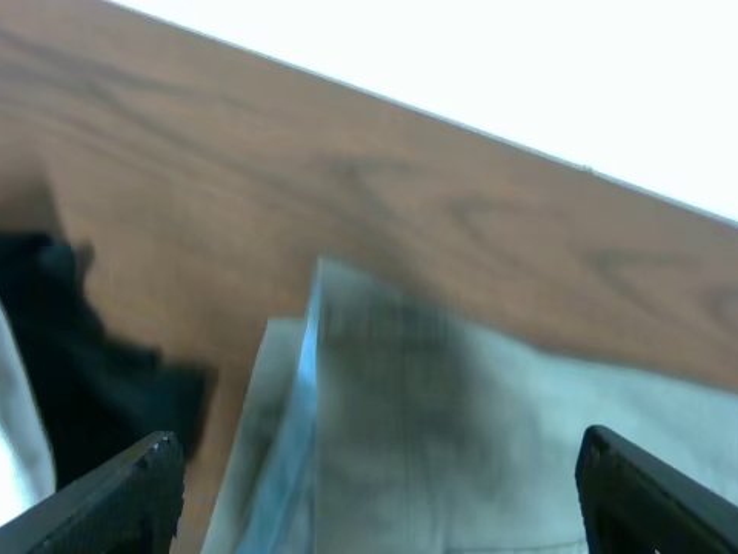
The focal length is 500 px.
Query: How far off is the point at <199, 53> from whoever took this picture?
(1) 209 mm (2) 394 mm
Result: (2) 394 mm
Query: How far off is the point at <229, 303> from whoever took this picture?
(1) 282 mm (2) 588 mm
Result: (1) 282 mm
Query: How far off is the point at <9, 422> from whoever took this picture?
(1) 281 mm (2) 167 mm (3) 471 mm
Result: (2) 167 mm
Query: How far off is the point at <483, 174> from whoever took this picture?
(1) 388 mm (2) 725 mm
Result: (1) 388 mm
